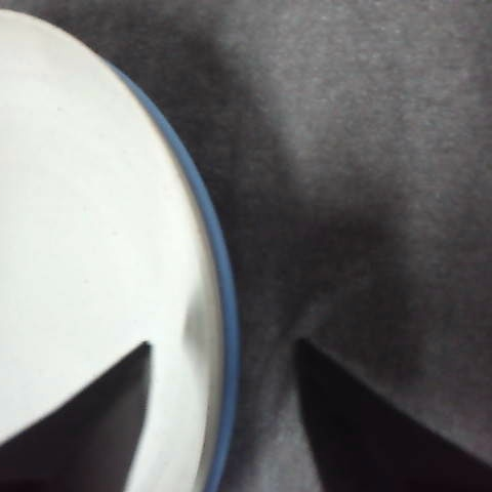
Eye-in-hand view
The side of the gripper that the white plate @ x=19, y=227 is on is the left.
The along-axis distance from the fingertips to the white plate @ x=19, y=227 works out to 2.0 inches.
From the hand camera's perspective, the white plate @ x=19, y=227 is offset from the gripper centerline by 0.7 inches up.
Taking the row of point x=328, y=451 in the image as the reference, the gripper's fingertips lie above it.
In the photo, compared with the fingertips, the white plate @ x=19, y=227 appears higher.
